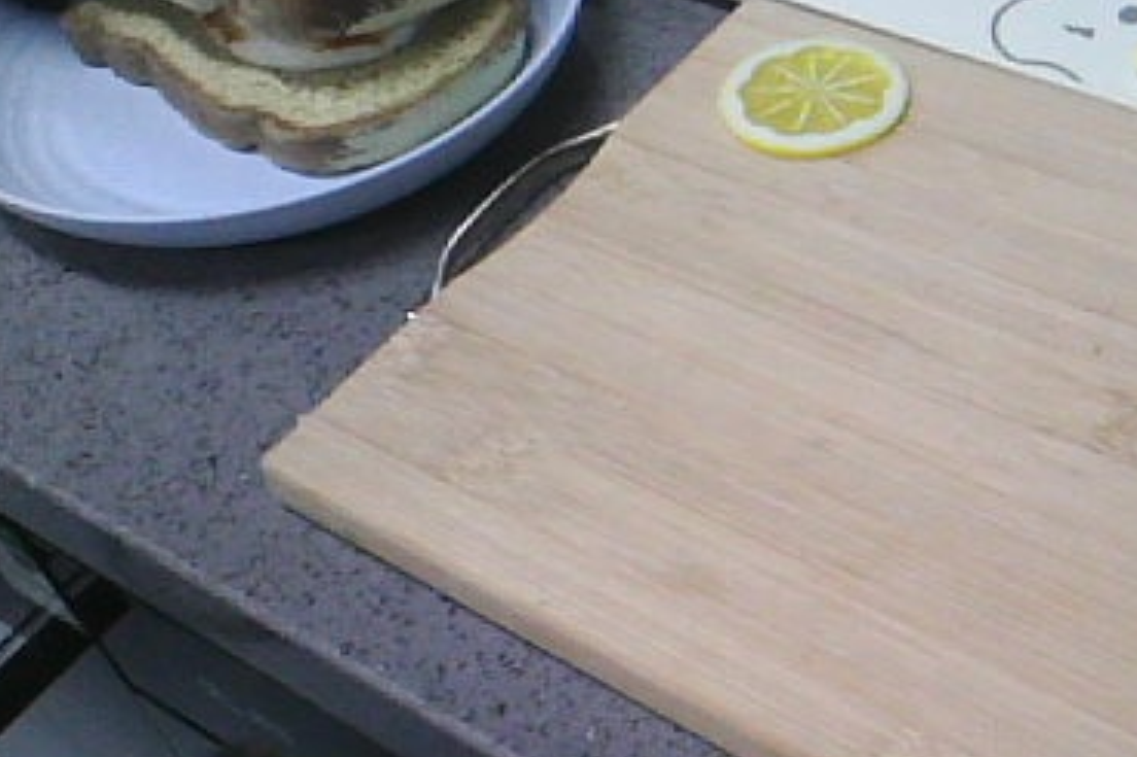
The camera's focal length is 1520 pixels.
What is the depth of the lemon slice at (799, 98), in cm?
47.7
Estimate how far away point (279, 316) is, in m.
0.456
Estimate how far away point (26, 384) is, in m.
0.447
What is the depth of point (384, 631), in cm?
37.7
